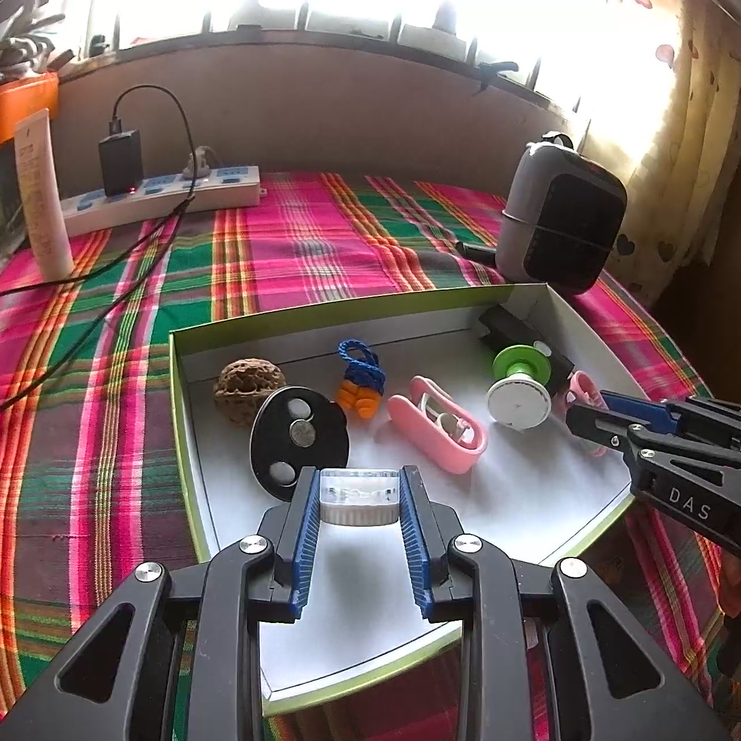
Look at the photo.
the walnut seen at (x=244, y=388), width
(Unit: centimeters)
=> 2.9
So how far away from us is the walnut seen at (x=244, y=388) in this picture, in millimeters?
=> 138
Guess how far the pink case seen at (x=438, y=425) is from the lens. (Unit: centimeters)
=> 15.1
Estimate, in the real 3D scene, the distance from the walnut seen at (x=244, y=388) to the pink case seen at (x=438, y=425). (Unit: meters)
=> 0.084
